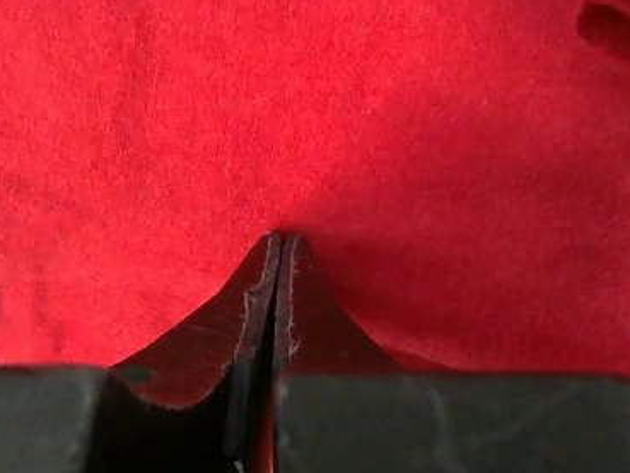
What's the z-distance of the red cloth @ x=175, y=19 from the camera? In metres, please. 0.126
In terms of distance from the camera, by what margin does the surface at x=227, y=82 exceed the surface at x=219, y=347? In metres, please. 0.044
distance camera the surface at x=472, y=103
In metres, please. 0.120
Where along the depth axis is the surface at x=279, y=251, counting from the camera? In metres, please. 0.133
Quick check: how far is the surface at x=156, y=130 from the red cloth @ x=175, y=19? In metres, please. 0.024
